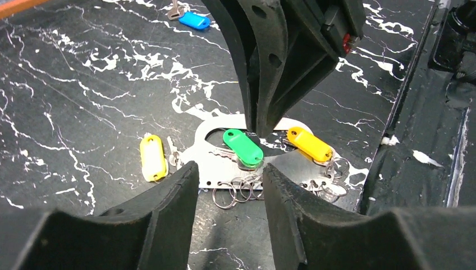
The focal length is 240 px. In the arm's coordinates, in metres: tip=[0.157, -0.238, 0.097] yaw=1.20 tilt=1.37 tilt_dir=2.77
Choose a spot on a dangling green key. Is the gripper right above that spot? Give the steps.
Dangling green key: at (247, 150)
Spot straight below the gripper: (229, 199)
Error right in the image: about 0.018 m
Error up in the image: about 0.046 m
Image right, in the arm's axes = (cos(yaw), sin(yaw)) = (cos(1.20), sin(1.20)) = (0.362, 0.932)
Image up, in the arm's axes = (-sin(yaw), cos(yaw)) = (-0.932, 0.362)
Move = error right * image right + error up * image up = 0.018 * (0.362, 0.932) + 0.046 * (-0.932, 0.362) = (-0.036, 0.033) m
New position = tip + move = (0.157, -0.238) + (-0.036, 0.033) = (0.121, -0.205) m
Length of the move = sqrt((-0.036)^2 + 0.033^2) = 0.049 m
Lined up (within 0.02 m)? 0.049 >= 0.02, so no
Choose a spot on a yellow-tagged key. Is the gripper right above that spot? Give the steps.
Yellow-tagged key: at (154, 164)
Spot straight below the gripper: (229, 199)
Error right in the image: about -0.072 m
Error up in the image: about 0.032 m
Image right, in the arm's axes = (cos(yaw), sin(yaw)) = (cos(1.20), sin(1.20)) = (0.362, 0.932)
Image up, in the arm's axes = (-sin(yaw), cos(yaw)) = (-0.932, 0.362)
Move = error right * image right + error up * image up = -0.072 * (0.362, 0.932) + 0.032 * (-0.932, 0.362) = (-0.056, -0.056) m
New position = tip + move = (0.157, -0.238) + (-0.056, -0.056) = (0.101, -0.294) m
Length of the move = sqrt((-0.056)^2 + (-0.056)^2) = 0.079 m
Lined up (within 0.02 m)? 0.079 >= 0.02, so no
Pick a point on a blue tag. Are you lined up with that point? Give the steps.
Blue tag: at (192, 19)
Spot straight below the gripper: (229, 199)
Error right in the image: about -0.051 m
Error up in the image: about 0.240 m
Image right, in the arm's axes = (cos(yaw), sin(yaw)) = (cos(1.20), sin(1.20)) = (0.362, 0.932)
Image up, in the arm's axes = (-sin(yaw), cos(yaw)) = (-0.932, 0.362)
Move = error right * image right + error up * image up = -0.051 * (0.362, 0.932) + 0.240 * (-0.932, 0.362) = (-0.242, 0.039) m
New position = tip + move = (0.157, -0.238) + (-0.242, 0.039) = (-0.085, -0.199) m
Length of the move = sqrt((-0.242)^2 + 0.039^2) = 0.245 m
Lined up (within 0.02 m)? 0.245 >= 0.02, so no
